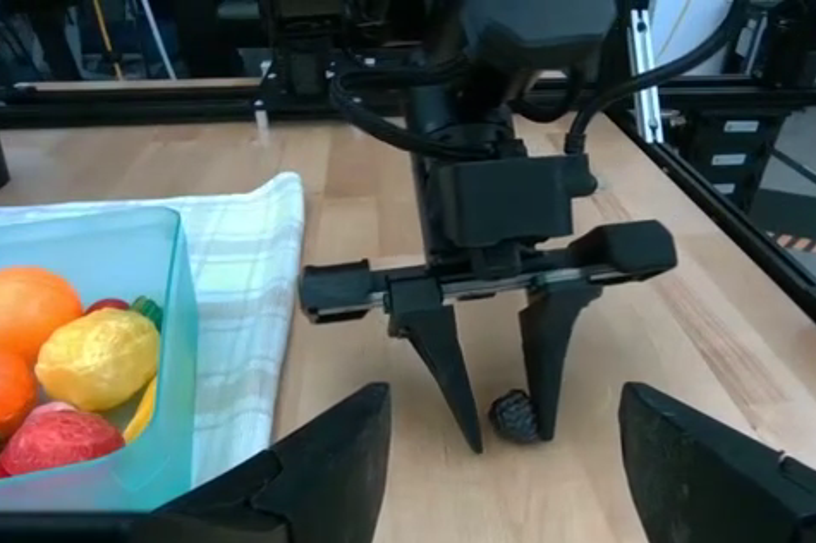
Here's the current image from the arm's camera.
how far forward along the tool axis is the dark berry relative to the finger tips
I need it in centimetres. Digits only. 14.8
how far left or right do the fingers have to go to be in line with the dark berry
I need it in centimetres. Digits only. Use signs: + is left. -1.8
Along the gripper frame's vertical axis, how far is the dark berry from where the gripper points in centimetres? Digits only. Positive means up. -8.6
